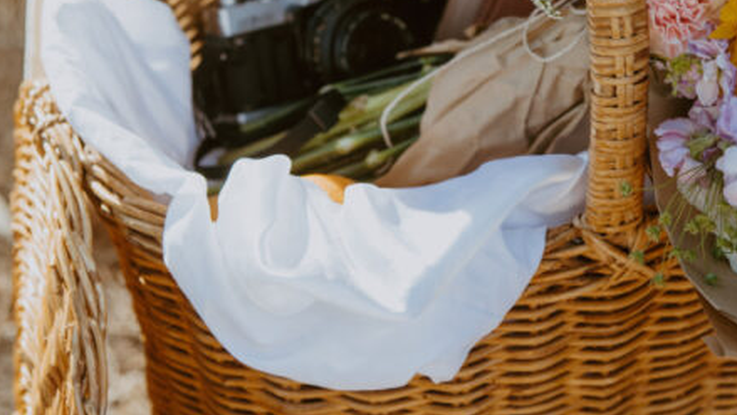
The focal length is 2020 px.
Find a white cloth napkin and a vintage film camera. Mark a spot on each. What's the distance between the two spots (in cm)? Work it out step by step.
White cloth napkin: pixel (284, 225), depth ≈ 95.7 cm
Vintage film camera: pixel (303, 37), depth ≈ 124.2 cm
Difference across the image ≈ 8.7 cm
Depth difference = 124.2 − 95.7 = 28.5 cm
Distance = √(difference across the image² + depth difference²) = √(8.7² + 28.5²) = 29.8 cm
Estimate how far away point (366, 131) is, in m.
1.121
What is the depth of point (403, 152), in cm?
109.7
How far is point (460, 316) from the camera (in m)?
0.951
